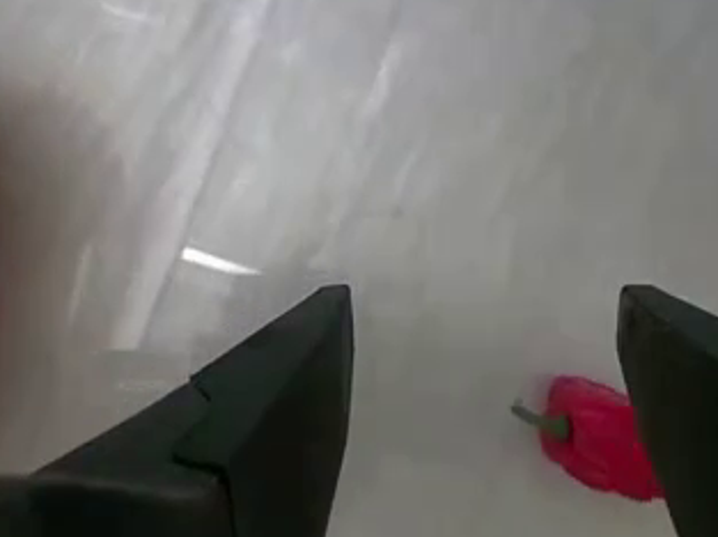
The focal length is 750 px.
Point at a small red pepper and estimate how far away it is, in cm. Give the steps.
Pixel: (588, 421)
Edge pixels: (553, 381), (640, 499)
Size in pixels = sqrt((640 - 553)**2 + (499 - 381)**2) = 147 px
True size ~ 3.2 cm
Distance = focal length * true size / size in pixels = 750 * 3.2 / 147 = 16.3 cm
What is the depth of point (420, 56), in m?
0.19
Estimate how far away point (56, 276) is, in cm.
17.0
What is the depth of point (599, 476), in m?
0.17
